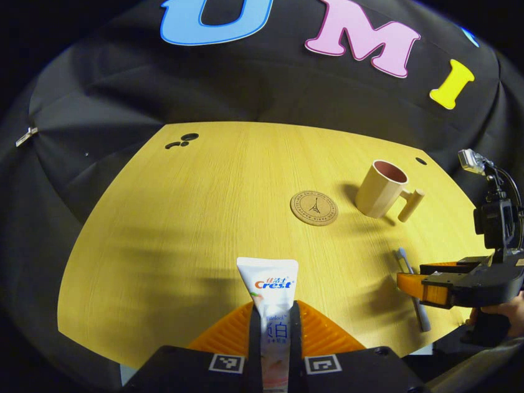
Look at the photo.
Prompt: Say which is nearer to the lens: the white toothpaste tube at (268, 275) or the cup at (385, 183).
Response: the white toothpaste tube

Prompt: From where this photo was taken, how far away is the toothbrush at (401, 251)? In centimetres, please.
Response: 31.1 cm

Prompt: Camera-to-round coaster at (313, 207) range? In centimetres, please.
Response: 37.3 cm

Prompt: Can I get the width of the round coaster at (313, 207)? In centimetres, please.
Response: 9.4 cm

